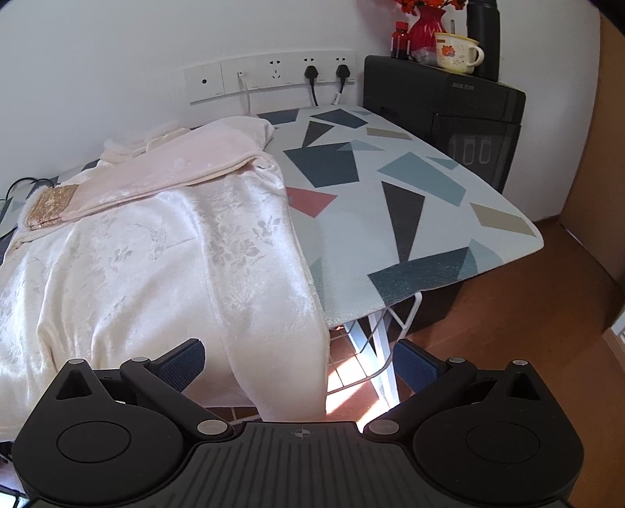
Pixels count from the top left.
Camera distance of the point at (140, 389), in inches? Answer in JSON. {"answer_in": 2.7}
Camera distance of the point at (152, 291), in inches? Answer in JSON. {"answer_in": 9.5}
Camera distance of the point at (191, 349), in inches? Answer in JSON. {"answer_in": 4.5}
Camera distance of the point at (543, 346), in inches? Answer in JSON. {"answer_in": 35.5}
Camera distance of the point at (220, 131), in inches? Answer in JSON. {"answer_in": 15.6}
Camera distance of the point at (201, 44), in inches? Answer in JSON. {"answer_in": 19.2}
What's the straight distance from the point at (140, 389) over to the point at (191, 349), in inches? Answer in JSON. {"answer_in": 1.8}
